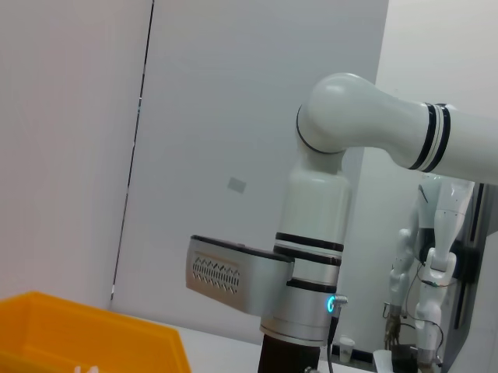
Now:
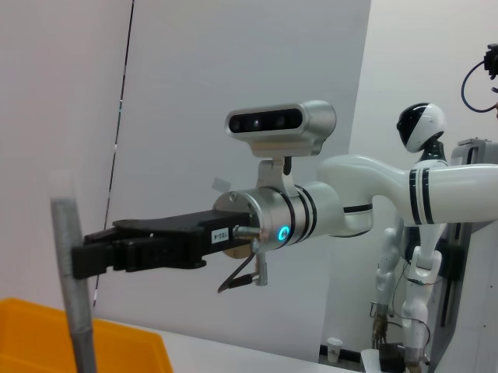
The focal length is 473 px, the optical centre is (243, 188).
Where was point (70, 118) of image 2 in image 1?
[91, 118]
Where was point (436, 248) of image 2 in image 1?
[451, 250]
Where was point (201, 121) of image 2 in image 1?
[218, 121]
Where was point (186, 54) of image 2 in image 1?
[204, 55]
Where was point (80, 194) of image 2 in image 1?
[100, 192]
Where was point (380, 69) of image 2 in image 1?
[396, 69]
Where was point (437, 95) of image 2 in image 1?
[455, 95]
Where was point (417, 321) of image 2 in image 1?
[430, 323]
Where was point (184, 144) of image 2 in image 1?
[201, 144]
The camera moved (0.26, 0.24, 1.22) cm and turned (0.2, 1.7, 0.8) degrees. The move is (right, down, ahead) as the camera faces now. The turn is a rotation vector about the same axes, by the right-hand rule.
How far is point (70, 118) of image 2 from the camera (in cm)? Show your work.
Same point in image 1: (91, 118)
Lens distortion: small
Corrected for the turn = (91, 118) rotated by (-0.2, -1.7, -0.8) degrees = (74, 121)
Parallax in x = 74 − 70 = 4 px, too small to triangulate
Estimated depth ≈ 68.3 cm
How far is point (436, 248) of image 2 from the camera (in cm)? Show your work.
Same point in image 1: (451, 250)
Lens distortion: small
Corrected for the turn = (451, 250) rotated by (-0.2, -1.7, -0.8) degrees = (435, 248)
Parallax in x = 435 − 436 = -1 px, too small to triangulate
Estimated depth ≈ 190.9 cm
